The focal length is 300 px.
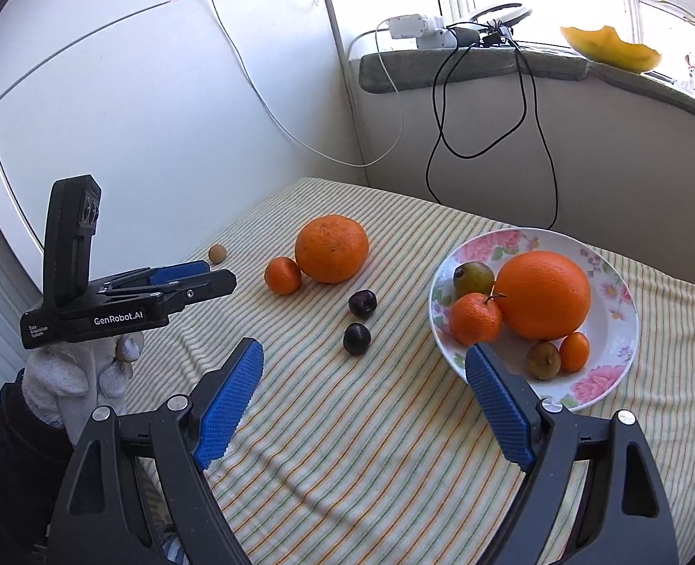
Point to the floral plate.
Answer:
(619, 345)

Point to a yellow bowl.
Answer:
[609, 51]

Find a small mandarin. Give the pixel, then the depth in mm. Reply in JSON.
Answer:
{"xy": [282, 275], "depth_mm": 285}

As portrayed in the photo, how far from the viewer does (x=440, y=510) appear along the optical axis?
0.129m

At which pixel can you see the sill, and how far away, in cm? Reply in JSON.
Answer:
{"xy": [455, 66], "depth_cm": 33.7}

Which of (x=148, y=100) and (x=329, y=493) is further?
(x=148, y=100)

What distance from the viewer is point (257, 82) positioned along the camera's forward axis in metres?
0.376

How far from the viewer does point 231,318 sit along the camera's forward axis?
286 millimetres

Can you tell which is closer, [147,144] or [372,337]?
[372,337]

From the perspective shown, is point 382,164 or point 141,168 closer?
point 141,168

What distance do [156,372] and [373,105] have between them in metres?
0.563

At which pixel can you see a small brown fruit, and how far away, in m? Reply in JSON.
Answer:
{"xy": [216, 253], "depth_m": 0.367}

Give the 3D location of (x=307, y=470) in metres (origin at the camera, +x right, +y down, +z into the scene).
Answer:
(-0.028, 0.125, 0.167)

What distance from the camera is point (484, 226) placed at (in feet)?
0.982

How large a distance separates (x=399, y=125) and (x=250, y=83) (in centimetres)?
28.3

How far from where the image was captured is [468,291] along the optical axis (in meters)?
0.199

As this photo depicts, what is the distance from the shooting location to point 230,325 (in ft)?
0.919

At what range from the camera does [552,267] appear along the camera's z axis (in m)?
0.156

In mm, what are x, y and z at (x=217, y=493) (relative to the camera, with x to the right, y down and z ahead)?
(-95, 154, 157)

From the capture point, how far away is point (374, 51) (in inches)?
17.89

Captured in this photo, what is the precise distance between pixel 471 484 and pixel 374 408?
8.6cm

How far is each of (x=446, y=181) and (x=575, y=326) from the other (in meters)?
0.427
